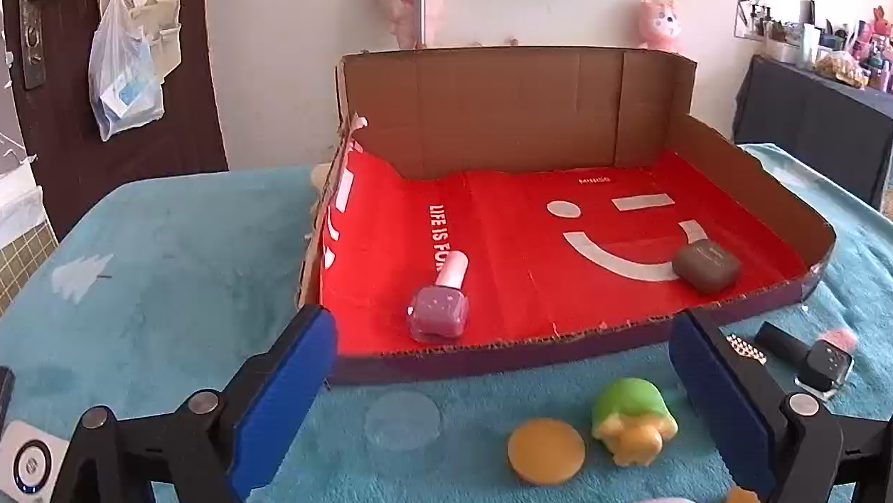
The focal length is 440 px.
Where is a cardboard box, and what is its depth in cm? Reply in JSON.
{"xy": [510, 108], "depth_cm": 43.8}
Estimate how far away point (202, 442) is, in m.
0.053
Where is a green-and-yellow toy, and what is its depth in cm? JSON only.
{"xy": [632, 420], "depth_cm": 18.4}
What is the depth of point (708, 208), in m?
0.401
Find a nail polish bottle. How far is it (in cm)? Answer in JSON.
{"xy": [439, 311], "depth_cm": 25.9}
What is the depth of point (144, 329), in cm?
23.6
